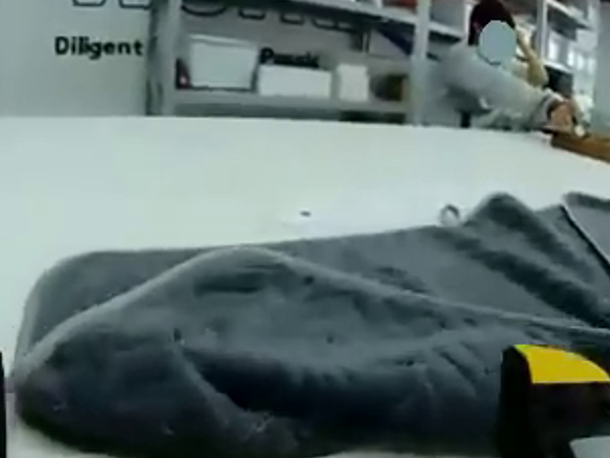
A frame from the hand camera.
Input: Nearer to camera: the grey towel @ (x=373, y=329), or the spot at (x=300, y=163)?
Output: The grey towel @ (x=373, y=329)
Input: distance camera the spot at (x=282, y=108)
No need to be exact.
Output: 106 inches
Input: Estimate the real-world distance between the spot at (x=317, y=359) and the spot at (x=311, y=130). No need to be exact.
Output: 30 inches
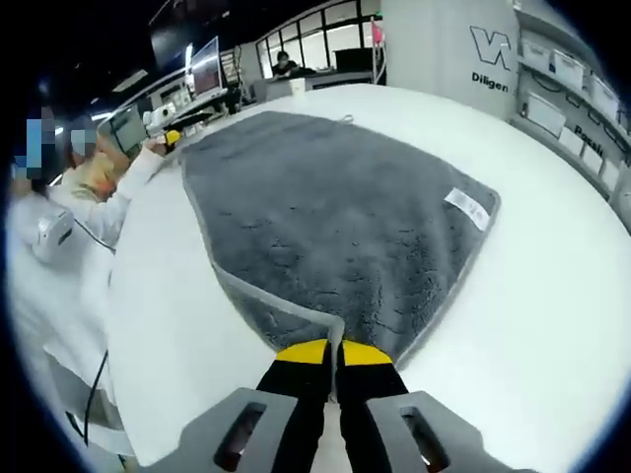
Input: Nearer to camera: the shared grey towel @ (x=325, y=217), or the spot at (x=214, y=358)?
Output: The spot at (x=214, y=358)
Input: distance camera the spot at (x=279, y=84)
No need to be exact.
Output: 81 inches
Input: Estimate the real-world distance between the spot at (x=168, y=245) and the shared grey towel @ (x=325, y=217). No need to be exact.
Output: 8 inches
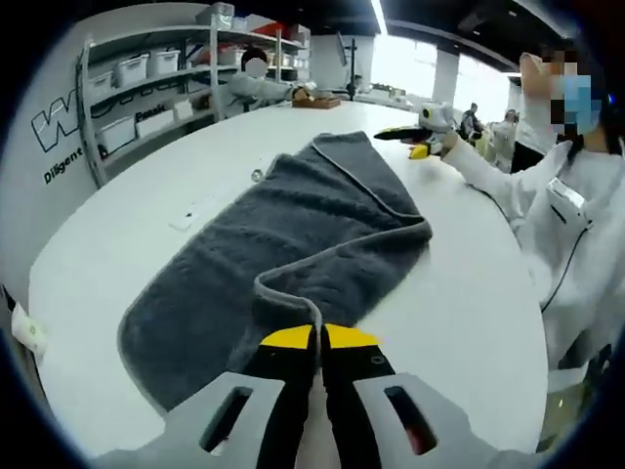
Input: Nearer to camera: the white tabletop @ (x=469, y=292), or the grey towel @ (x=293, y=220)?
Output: The white tabletop
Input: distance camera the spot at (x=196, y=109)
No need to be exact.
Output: 81 inches
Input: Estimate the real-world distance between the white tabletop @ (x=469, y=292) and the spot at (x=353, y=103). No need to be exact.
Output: 72 inches
